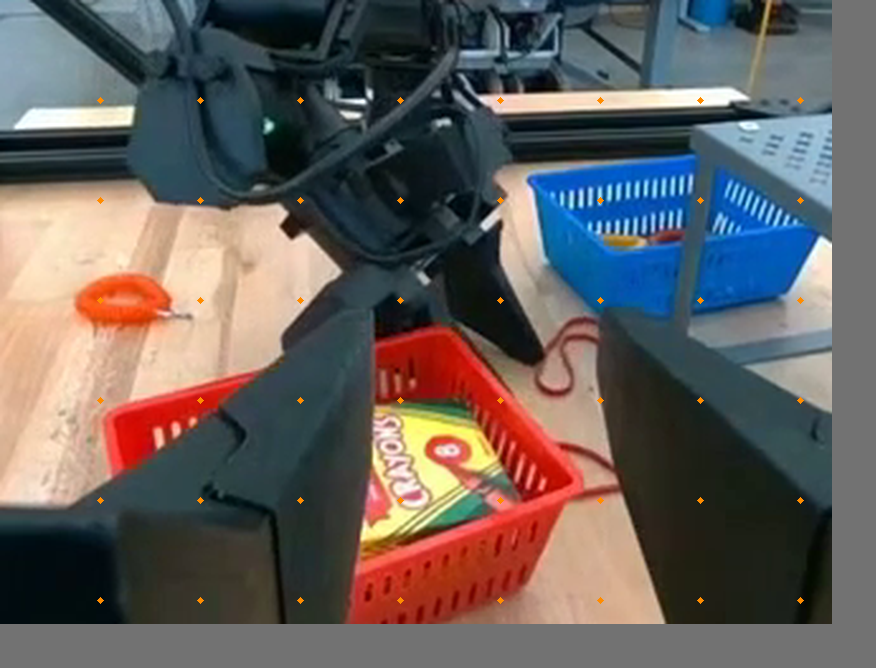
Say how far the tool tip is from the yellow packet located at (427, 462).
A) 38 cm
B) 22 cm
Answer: B) 22 cm
